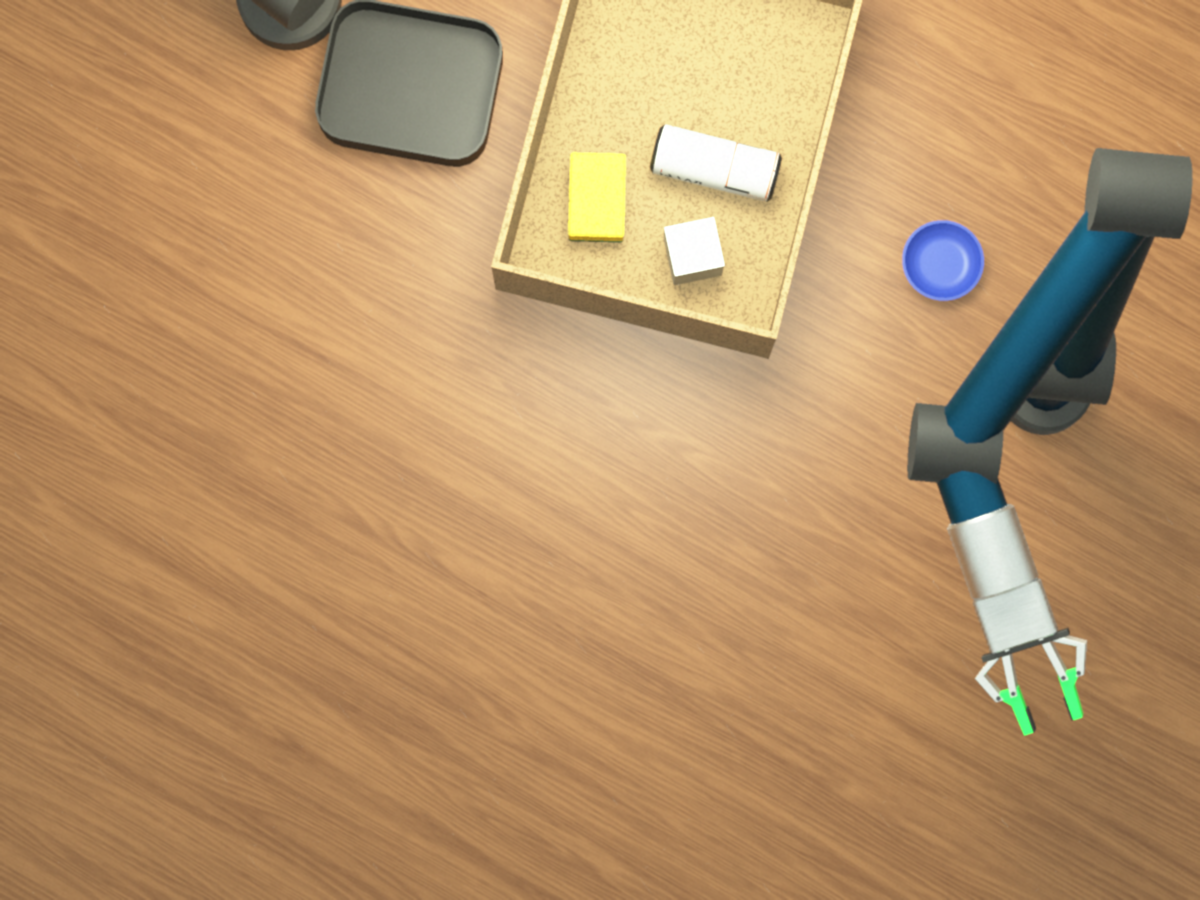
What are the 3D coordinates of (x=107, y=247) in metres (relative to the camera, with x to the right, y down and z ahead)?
(-0.526, -0.216, 2.905)

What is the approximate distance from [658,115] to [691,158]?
0.086 m

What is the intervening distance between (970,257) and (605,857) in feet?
2.435

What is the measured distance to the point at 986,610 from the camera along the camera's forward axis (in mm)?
2594

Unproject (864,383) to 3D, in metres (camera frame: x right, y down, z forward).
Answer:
(0.281, -0.071, 2.887)

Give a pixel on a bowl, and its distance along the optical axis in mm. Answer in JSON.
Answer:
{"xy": [943, 260], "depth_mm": 2902}

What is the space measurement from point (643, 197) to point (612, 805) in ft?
2.118

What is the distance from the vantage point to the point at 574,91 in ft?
9.602

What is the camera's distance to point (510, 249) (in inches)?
113.39

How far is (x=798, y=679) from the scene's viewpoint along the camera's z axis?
2.845 m

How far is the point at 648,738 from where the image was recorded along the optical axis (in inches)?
111.65

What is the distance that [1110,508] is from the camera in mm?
2870

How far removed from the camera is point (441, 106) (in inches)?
115.12

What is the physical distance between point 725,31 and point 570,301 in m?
0.348

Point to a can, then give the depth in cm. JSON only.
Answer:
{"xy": [715, 163], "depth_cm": 286.3}

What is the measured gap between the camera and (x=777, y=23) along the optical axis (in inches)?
115.65
